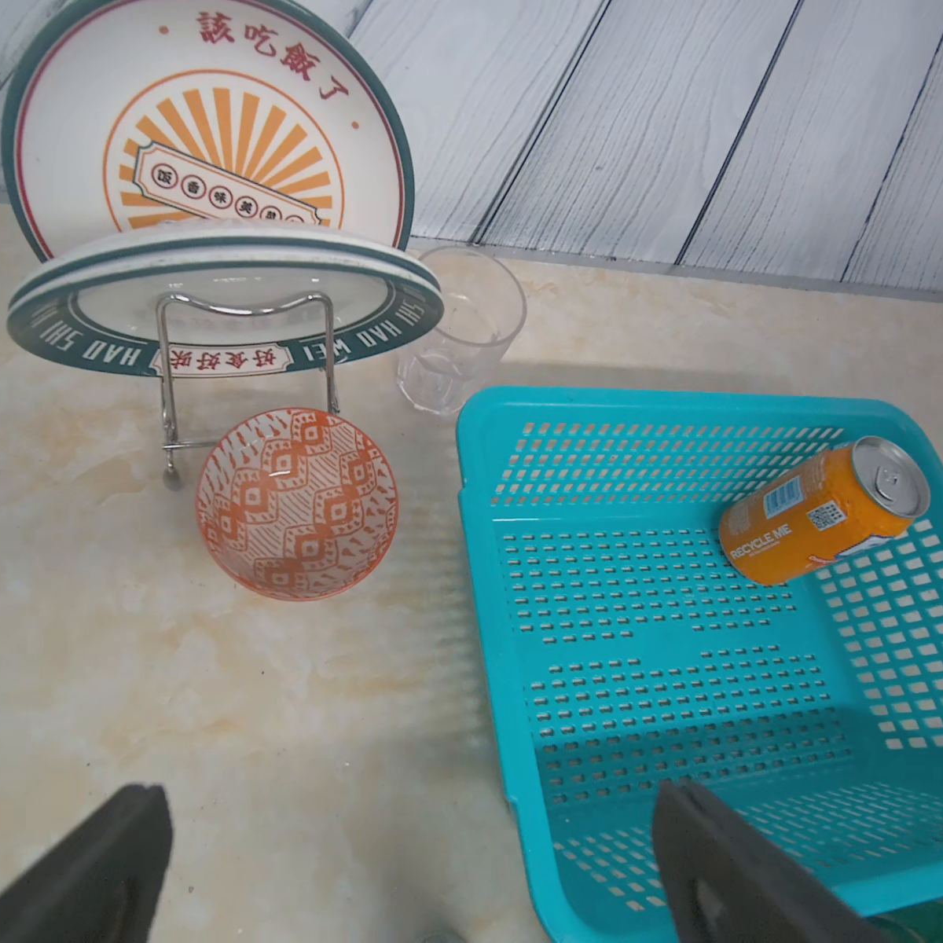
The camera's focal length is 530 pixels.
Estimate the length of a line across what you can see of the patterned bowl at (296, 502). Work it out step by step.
Actual size ~ 11.7 cm
Opposite edges: (196, 504), (398, 504)
Apparent size = 398 - 196 = 202 px
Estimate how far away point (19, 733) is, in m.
0.282
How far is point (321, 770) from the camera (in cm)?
30.4
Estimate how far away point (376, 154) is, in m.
0.276
